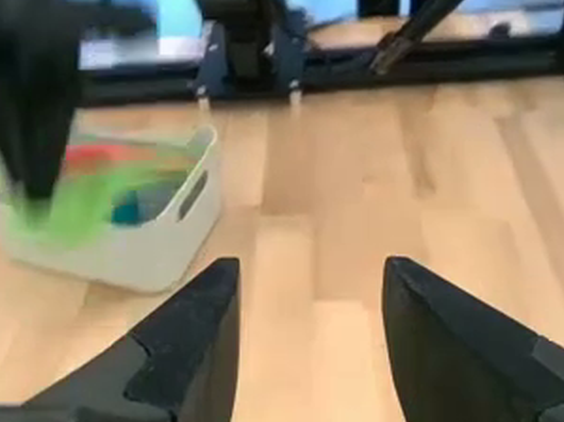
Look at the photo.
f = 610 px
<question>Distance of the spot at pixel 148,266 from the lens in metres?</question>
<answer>0.476 m.</answer>
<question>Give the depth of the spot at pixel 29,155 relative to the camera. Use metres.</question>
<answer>I'd say 0.316 m.</answer>
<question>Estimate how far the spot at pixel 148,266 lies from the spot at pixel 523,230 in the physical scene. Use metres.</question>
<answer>I'd say 0.308 m.</answer>
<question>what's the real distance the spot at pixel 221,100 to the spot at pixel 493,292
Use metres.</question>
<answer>Best guess: 0.371 m.</answer>
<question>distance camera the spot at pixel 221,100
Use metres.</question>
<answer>The spot at pixel 221,100 sits about 0.696 m away.</answer>
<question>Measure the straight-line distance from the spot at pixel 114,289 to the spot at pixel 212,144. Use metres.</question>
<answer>Around 0.147 m, point to point.</answer>
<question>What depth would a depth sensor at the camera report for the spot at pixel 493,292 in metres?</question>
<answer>Estimated at 0.473 m.</answer>
